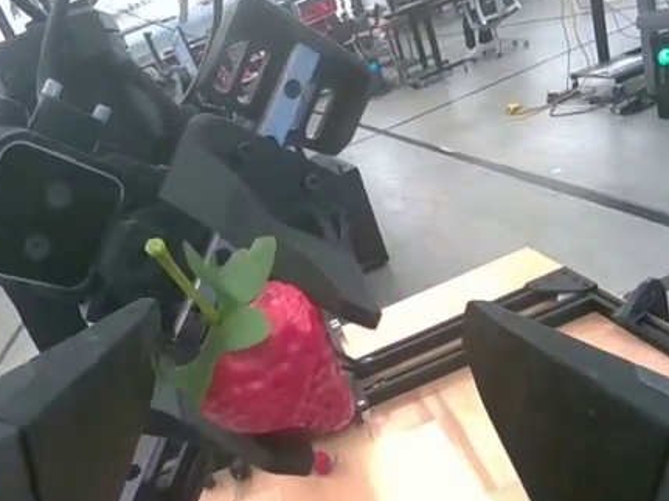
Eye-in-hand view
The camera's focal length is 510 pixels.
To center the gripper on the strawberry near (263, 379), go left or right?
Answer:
Left
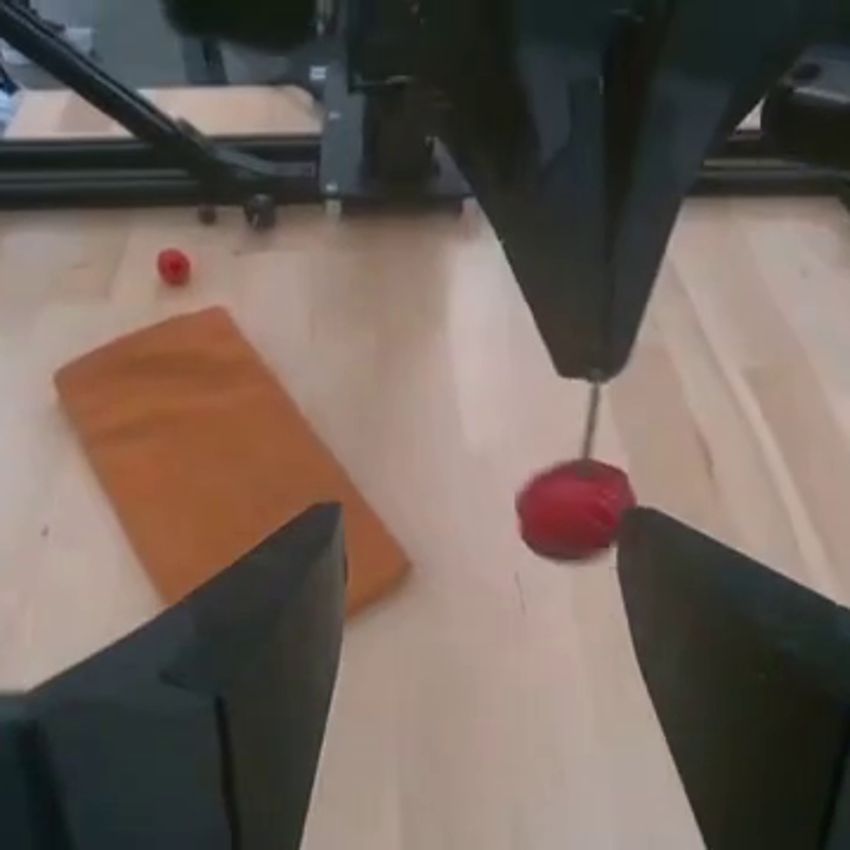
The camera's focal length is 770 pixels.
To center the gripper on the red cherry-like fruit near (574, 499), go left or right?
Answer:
Right
